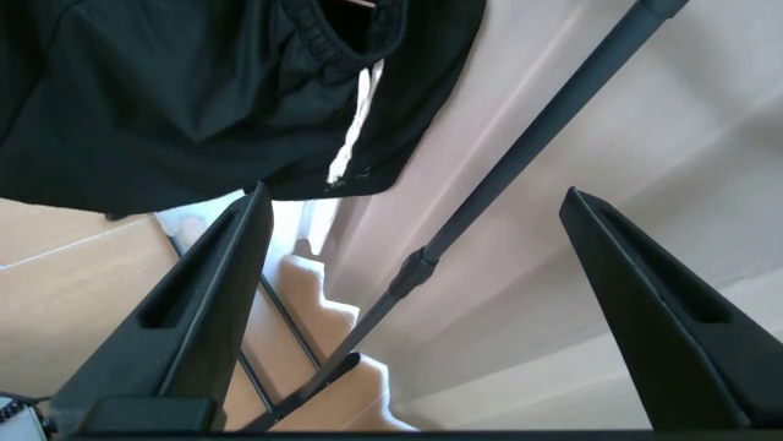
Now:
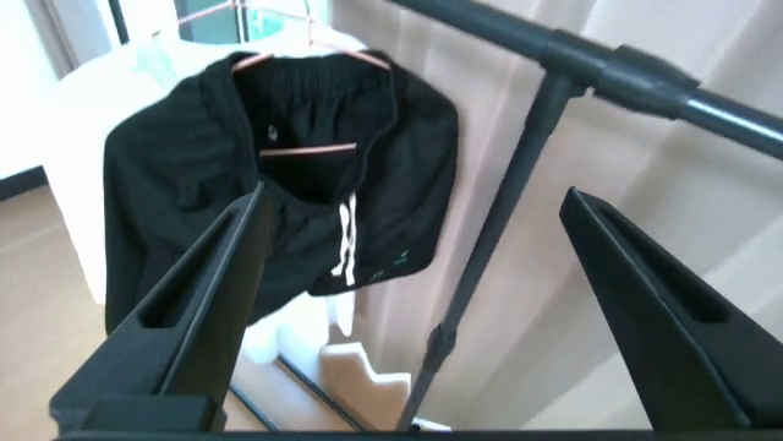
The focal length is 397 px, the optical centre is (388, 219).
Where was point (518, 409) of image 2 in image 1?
[466, 367]
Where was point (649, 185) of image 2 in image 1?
[708, 162]
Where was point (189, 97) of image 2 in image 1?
out of view
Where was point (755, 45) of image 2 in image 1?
out of view
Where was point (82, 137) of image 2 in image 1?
out of view
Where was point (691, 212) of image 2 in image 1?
[747, 204]
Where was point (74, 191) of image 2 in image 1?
out of view
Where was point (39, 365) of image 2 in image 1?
out of view
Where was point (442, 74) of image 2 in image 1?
out of view
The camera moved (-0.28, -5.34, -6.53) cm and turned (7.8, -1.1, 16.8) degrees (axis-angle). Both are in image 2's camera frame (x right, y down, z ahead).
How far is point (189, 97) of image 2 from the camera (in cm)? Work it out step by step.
In image 1: out of view, so can't triangulate
Depth by eye ≈ 38.3 cm
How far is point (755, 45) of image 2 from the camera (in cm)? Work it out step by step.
In image 1: out of view, so can't triangulate
Depth by eye ≈ 31.7 cm
